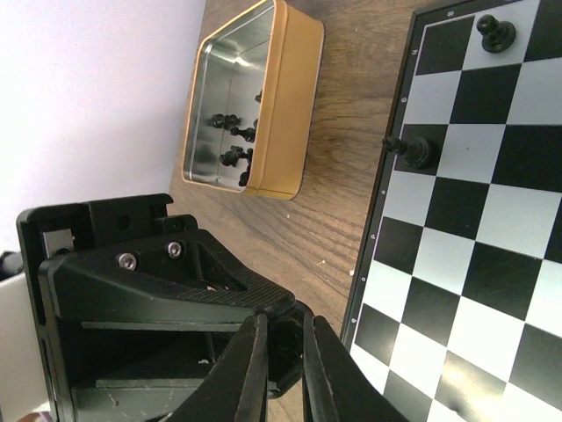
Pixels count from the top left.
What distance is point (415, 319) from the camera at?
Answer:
around 20.9 centimetres
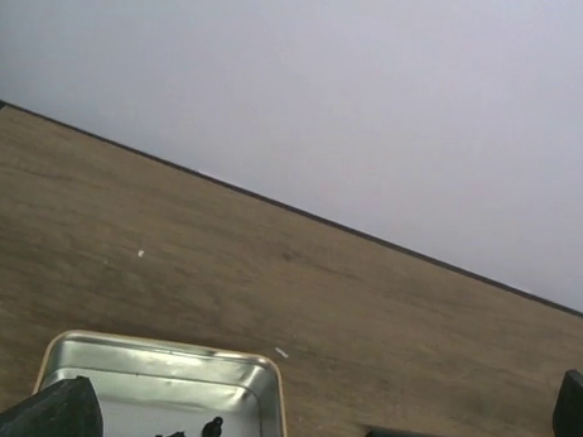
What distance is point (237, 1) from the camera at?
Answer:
around 55.7 centimetres
